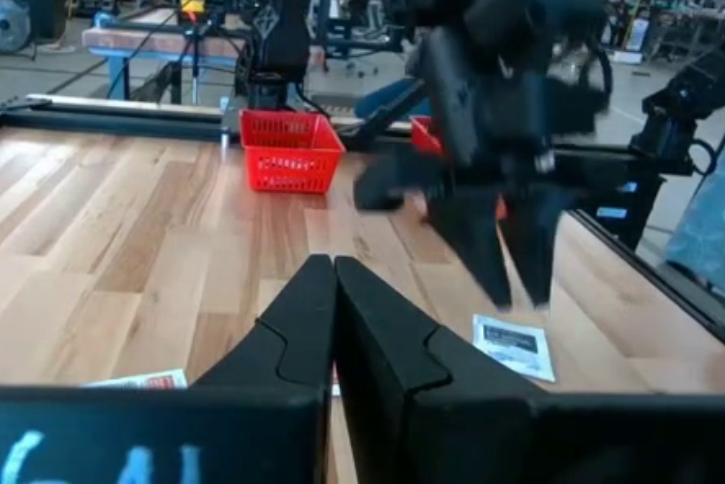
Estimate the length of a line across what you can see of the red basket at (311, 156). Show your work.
True size: about 10.6 cm
Edges: (245, 150), (340, 154)
Apparent size = sqrt((340 - 245)^2 + (154 - 150)^2) = 95 px
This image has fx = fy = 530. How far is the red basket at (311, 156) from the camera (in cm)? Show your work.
Distance = focal length * true size / apparent size = 530 * 10.6 / 95 = 59.1 cm
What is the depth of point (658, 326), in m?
0.42
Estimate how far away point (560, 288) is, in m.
0.46
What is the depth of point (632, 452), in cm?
3.6
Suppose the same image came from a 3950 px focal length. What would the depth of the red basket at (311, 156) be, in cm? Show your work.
Distance = focal length * true size / apparent size = 3950 * 10.6 / 95 = 440.7 cm
